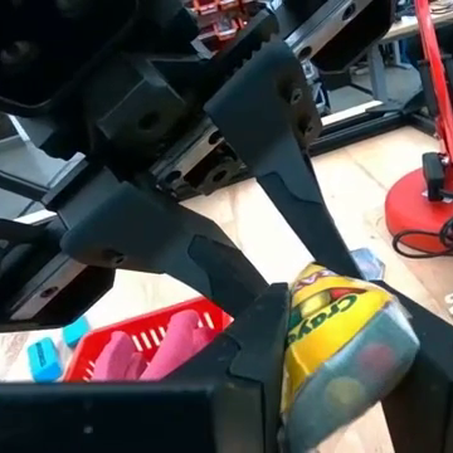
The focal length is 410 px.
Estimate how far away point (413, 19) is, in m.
1.986
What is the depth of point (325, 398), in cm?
6.5
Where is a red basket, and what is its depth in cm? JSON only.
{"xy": [146, 327], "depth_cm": 29.7}
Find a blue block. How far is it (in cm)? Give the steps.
Position in the image: (42, 352)
Edge pixels: (29, 366), (58, 356)
Span in the image = √((58 − 29)² + (366 − 356)²) = 31 px
Actual span ≈ 2.7 cm
Depth = focal length × actual span / span in the image = 410 × 2.7 / 31 = 35.7 cm
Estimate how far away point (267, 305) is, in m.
0.088
